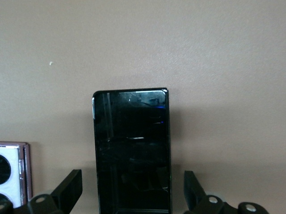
Q1. how far should the hand go to the side and up or down to be in front of the glossy slim slab phone at (131,149)
Report lengths in metres. Use signs: + is right and down.
A1. (-0.001, -0.028)

Q2. Which way must you shift to be aligned with the lavender-white phone at (12,172): left or right?
A2. left

Q3. Say the depth of the lavender-white phone at (12,172). Report lengths in metres.
A3. 0.171

